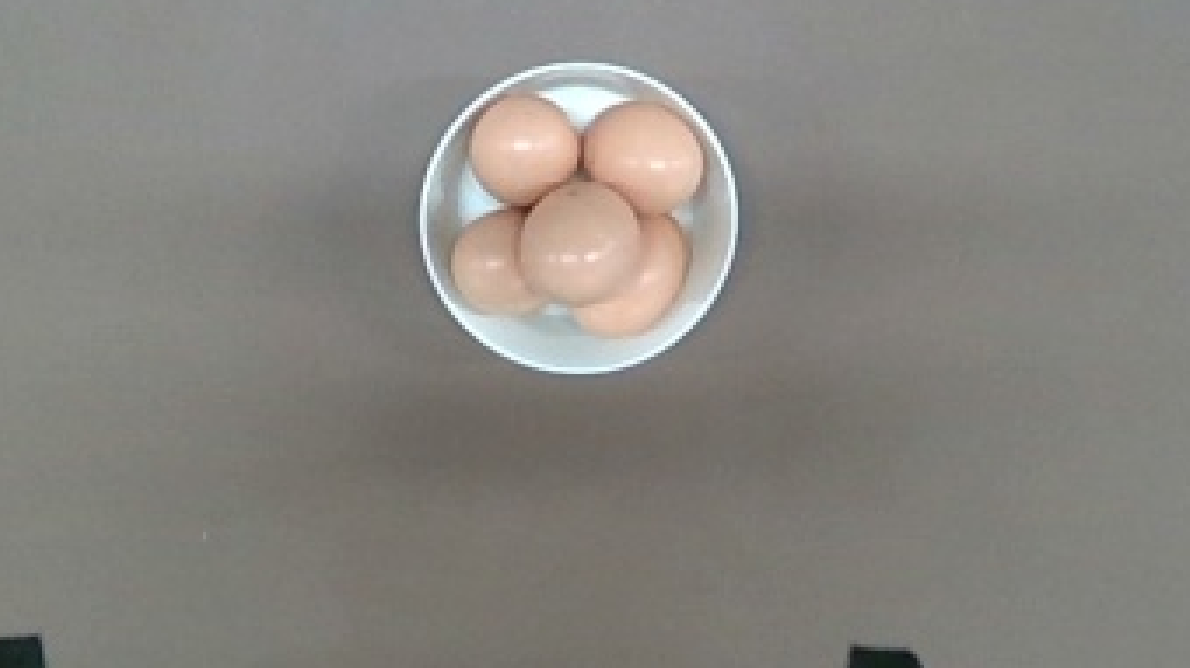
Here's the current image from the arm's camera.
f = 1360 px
Measured across, the white bowl comes to 12.1 cm.
The distance from the camera to the white bowl comes out to 52.8 cm.
To fit around the brown egg at [582, 232], the fingers should spread 4.2 cm.
A string stretched from the brown egg at [582, 232] to the white bowl at [551, 344] would measure 5.7 cm.
